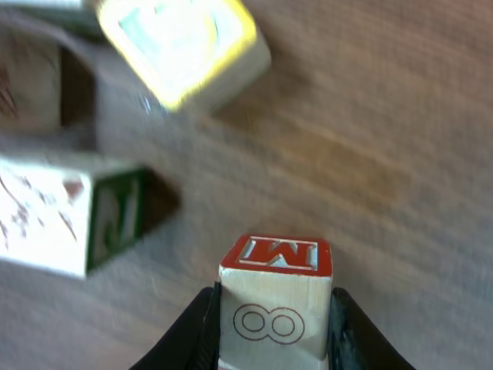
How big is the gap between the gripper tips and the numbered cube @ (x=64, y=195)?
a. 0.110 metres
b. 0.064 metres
b. 0.064 metres
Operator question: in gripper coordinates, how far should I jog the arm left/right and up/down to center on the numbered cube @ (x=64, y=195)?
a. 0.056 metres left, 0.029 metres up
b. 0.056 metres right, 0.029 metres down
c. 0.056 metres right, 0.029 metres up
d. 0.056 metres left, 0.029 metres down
a. 0.056 metres left, 0.029 metres up
